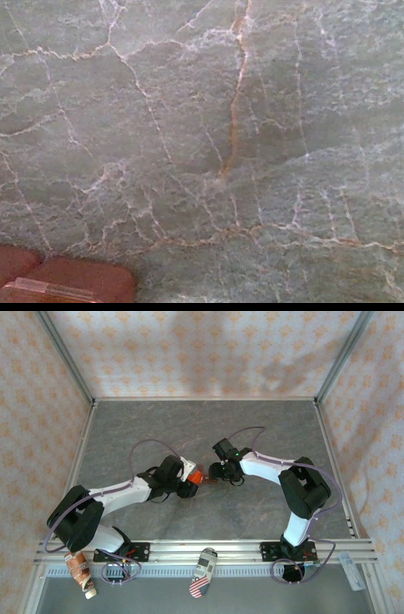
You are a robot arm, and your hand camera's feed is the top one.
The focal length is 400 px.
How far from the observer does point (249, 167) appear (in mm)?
98

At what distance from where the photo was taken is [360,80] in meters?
0.091

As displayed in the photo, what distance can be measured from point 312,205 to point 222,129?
0.093ft

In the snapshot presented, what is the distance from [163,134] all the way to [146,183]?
0.014 metres

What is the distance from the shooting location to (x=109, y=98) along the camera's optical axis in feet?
0.334

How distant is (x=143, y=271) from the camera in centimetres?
10.6

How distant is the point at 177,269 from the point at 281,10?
6.9 centimetres

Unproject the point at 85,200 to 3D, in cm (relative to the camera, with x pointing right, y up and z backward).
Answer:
(-3.2, -1.3, -10.7)

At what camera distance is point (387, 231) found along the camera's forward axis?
0.309 feet

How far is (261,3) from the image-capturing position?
3.66 inches

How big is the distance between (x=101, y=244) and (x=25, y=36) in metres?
0.059

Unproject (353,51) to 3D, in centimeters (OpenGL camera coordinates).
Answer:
(3.3, 2.2, -9.1)

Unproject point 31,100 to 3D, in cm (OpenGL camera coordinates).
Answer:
(-4.6, 1.4, -10.6)

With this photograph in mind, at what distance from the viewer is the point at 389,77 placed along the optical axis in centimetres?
9.0

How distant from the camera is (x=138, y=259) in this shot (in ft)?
0.348

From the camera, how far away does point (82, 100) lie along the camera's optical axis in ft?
0.339

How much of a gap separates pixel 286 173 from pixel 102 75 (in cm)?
5.2

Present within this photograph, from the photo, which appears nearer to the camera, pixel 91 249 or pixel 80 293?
pixel 80 293
